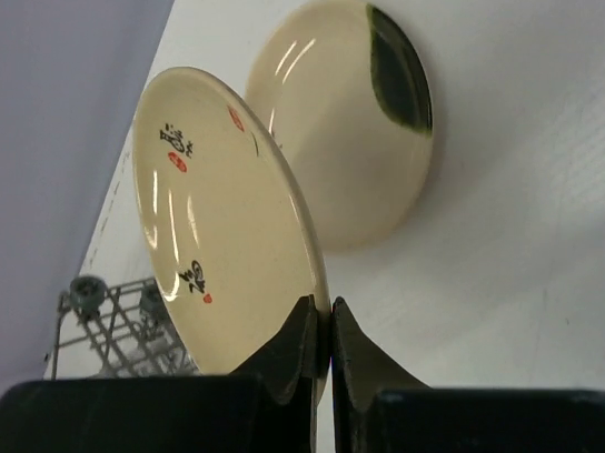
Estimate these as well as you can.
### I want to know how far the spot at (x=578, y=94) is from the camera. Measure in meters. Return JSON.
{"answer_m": 0.184}

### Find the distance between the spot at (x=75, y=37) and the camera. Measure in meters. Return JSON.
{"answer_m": 0.399}

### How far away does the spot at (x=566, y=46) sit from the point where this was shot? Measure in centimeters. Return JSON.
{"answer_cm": 18.5}

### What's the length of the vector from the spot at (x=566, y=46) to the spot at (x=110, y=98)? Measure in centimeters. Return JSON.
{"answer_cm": 42.5}

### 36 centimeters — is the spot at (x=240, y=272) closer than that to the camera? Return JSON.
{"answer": true}

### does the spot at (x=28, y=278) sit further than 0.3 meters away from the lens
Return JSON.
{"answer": true}

